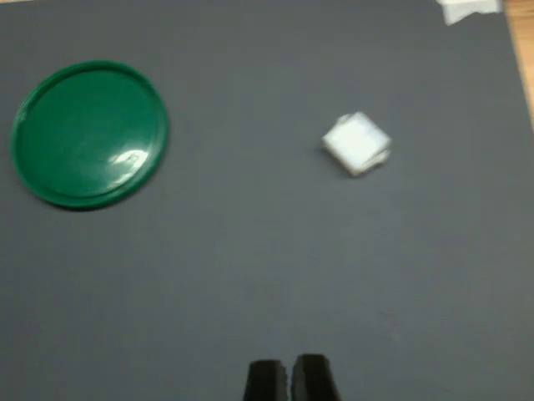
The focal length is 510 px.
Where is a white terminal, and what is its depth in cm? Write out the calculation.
Location: (356, 143)
Opposite edges: (339, 162), (376, 125)
Apparent size = sqrt((376 - 339)^2 + (162 - 125)^2) = 52 px
Actual size: about 2.7 cm
Distance from the camera = focal length * actual size / apparent size = 510 * 2.7 / 52 = 26.5 cm
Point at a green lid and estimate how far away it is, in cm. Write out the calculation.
Location: (90, 133)
Opposite edges: (21, 180), (155, 91)
Apparent size = sqrt((155 - 21)^2 + (180 - 91)^2) = 161 px
Actual size: about 8.8 cm
Distance from the camera = focal length * actual size / apparent size = 510 * 8.8 / 161 = 27.9 cm
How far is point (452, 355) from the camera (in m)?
0.234
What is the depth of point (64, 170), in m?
0.282
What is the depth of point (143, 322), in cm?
25.3
